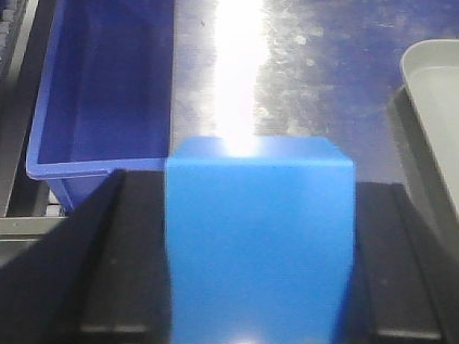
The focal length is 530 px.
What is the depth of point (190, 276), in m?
0.096
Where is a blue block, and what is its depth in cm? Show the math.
Location: (262, 211)
Endpoints: (167, 241), (353, 241)
Size in the image = 353 - 167 = 186 px
Physical size ~ 3.3 cm
Depth = focal length * physical size / size in the image = 530 * 3.3 / 186 = 9.4 cm
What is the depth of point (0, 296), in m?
0.072
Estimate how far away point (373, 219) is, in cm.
10.0
